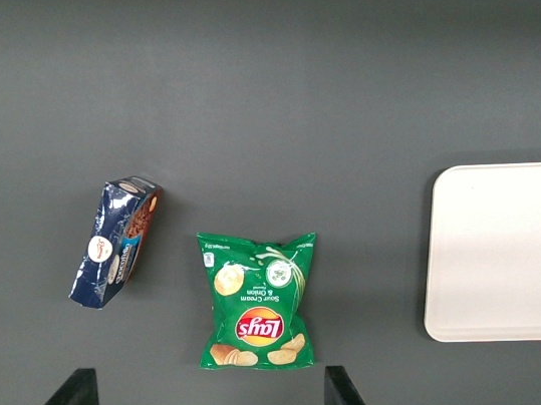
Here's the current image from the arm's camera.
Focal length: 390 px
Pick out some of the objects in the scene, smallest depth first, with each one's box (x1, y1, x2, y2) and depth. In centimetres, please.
1. dark blue snack box: [69, 176, 163, 309], 45.1 cm
2. green chip bag: [197, 233, 316, 370], 51.5 cm

